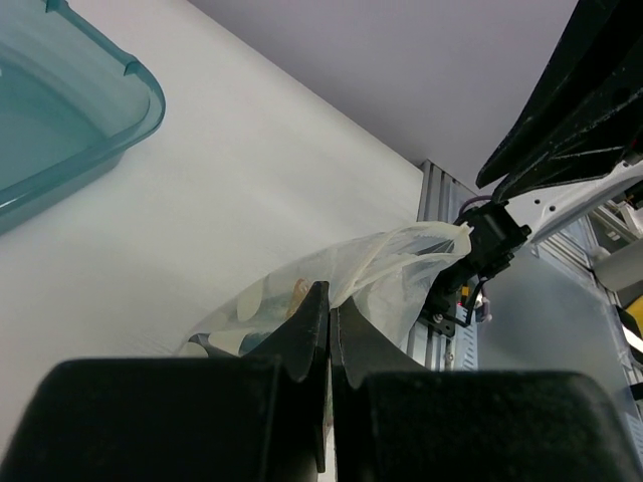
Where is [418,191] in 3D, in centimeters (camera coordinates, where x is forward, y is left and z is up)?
(73.1, -17.1, 9.4)

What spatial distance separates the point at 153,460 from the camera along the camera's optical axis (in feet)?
0.10

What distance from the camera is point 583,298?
83.9 cm

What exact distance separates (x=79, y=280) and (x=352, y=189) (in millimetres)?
401

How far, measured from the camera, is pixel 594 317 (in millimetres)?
814

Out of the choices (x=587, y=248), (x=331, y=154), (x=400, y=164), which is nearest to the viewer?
(x=331, y=154)

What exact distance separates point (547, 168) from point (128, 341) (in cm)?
34.1

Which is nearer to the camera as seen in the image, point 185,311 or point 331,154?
point 185,311

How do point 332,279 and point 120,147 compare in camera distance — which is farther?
point 120,147

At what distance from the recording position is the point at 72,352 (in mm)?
305

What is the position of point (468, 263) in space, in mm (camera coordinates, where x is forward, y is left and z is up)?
(534, -194, -30)

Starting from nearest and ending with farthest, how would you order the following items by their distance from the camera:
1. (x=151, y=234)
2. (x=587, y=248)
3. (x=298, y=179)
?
(x=151, y=234) → (x=298, y=179) → (x=587, y=248)

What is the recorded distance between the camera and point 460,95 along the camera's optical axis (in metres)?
0.71

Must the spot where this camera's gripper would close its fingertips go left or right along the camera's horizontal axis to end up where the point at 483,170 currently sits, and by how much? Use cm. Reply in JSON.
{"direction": "right", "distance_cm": 10.0}

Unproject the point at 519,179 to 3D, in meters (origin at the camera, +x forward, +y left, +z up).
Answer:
(0.234, -0.116, 0.038)

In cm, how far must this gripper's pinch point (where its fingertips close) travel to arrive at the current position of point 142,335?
25.5

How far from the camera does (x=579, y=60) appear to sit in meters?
0.21

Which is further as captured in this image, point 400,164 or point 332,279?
point 400,164

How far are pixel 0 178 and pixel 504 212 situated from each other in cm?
54.0

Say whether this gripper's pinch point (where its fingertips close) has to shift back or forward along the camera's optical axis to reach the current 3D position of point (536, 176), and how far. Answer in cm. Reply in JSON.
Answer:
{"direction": "forward", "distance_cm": 8.8}

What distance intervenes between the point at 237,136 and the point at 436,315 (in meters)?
0.38

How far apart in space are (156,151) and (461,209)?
557 millimetres

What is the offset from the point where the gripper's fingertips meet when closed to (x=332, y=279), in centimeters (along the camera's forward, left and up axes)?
(-0.6, -0.1, 0.5)

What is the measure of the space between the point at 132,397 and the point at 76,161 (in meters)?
0.34

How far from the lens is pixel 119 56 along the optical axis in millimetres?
401

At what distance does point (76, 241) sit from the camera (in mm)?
353

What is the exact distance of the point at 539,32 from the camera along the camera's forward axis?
2.039 feet
